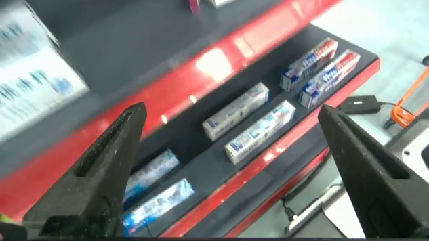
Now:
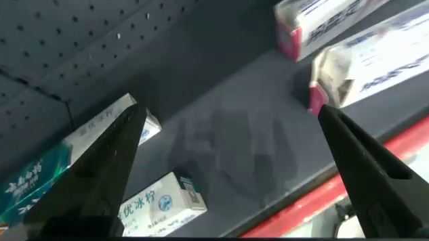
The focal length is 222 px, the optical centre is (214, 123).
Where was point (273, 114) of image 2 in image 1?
[165, 17]
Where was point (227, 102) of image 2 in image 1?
[126, 17]
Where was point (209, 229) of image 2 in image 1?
[91, 101]
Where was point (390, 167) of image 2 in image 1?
on the gripper
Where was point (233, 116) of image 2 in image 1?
[130, 24]
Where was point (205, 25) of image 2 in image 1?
out of view
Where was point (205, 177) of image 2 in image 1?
[95, 66]
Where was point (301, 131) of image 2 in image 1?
[187, 22]
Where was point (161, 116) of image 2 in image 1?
[62, 35]
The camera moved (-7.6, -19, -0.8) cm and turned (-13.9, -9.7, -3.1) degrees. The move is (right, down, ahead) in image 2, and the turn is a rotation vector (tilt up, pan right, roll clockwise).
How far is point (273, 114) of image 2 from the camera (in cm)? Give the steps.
Match in image 1: (165, 17)
Lens distortion: small
Corrected for the turn = (165, 17) rotated by (13.9, 9.7, 3.1) degrees = (207, -58)
Disparity in y = -58 - 114 = -172 px
Pixels from centre = -58 - 123 = -181 px
Depth = (focal length · move down - pixels from centre · move ahead) / disparity = (222 · (-19) - (-181) · (-0.8)) / (-172) = (-4218 - 144.8) / (-172) = -4362.8 / (-172) = 25.4 cm
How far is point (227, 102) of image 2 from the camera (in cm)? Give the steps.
Match in image 1: (126, 17)
Lens distortion: small
Corrected for the turn = (126, 17) rotated by (13.9, 9.7, 3.1) degrees = (165, -55)
Disparity in y = -55 - 102 = -157 px
Pixels from centre = -55 - 123 = -178 px
Depth = (focal length · move down - pixels from centre · move ahead) / disparity = (222 · (-19) - (-178) · (-0.8)) / (-157) = (-4218 - 142.4) / (-157) = -4360.4 / (-157) = 27.8 cm
